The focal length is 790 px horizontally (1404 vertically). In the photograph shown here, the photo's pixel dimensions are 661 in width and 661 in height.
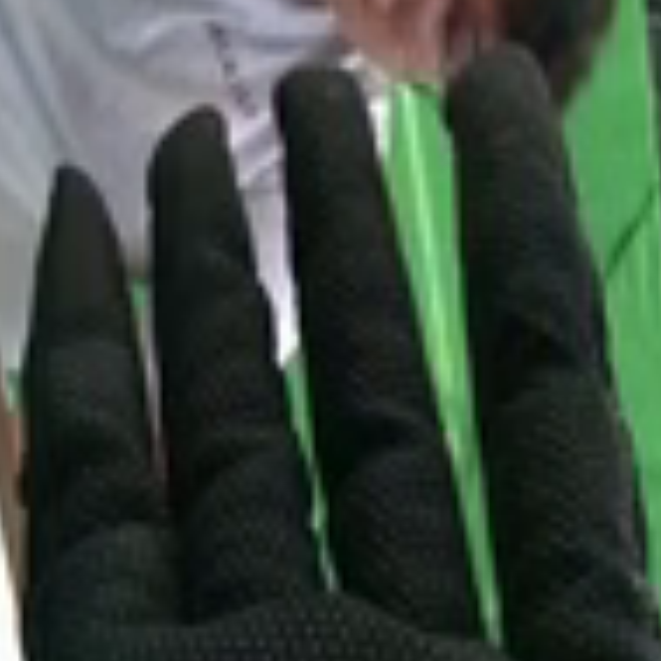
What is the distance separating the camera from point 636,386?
1410 mm

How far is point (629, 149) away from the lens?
1.371 meters

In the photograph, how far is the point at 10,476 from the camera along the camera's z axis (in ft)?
1.513

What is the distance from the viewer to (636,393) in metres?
1.411
